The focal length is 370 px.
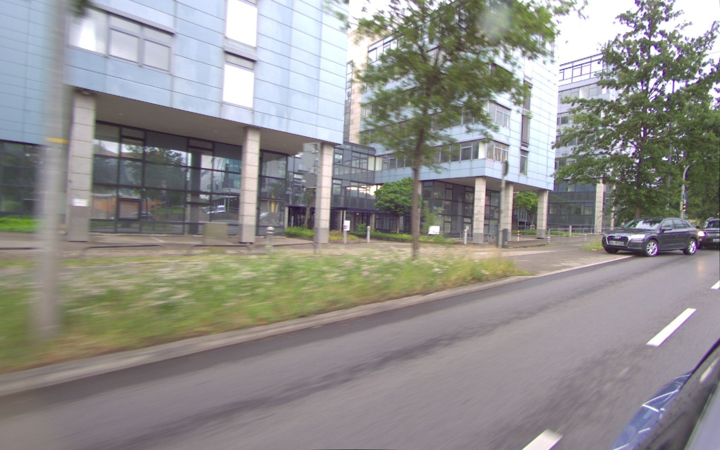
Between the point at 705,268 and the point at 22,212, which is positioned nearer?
the point at 705,268

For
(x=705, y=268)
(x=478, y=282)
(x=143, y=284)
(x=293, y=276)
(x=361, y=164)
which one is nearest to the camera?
(x=143, y=284)

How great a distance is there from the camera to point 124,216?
71.9ft

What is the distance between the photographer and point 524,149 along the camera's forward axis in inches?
1467

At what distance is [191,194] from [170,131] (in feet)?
12.9

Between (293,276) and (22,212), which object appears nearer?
(293,276)

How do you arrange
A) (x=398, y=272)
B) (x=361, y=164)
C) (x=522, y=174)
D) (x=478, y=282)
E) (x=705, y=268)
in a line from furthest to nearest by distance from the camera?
(x=361, y=164)
(x=522, y=174)
(x=705, y=268)
(x=478, y=282)
(x=398, y=272)

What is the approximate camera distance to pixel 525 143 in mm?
37835

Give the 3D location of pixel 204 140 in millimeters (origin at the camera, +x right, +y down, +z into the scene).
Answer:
(-9883, -5080, 24467)

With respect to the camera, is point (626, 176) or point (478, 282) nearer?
point (478, 282)

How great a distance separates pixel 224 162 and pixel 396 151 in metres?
18.0

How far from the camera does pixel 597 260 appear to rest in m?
13.5

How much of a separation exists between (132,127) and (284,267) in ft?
66.1

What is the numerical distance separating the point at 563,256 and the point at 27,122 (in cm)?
3796

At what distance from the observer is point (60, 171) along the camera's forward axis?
393 centimetres

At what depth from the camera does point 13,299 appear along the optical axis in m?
4.31

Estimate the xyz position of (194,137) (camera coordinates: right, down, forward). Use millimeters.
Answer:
(-10294, -5173, 23889)

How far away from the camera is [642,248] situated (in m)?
15.7

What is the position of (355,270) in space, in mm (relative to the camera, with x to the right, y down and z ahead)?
(6, 862, 6703)

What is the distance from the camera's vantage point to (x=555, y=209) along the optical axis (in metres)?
58.6

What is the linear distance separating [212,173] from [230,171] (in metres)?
1.22

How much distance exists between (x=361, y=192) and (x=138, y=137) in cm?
2614

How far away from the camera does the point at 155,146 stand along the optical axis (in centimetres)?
2266
